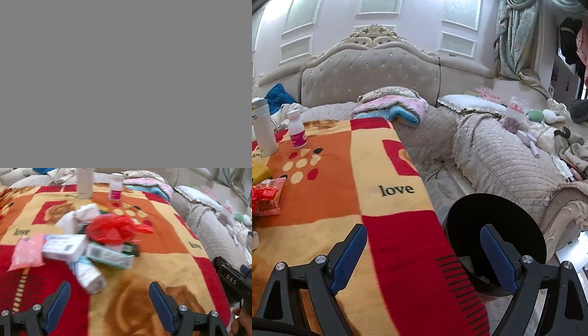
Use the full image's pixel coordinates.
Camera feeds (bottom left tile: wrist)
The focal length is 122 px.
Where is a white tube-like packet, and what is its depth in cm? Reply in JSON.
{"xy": [89, 276], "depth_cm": 15.7}
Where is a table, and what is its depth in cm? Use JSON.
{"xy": [160, 250], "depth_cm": 27.0}
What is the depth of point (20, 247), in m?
0.183
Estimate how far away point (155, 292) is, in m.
0.097
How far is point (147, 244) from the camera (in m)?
0.281
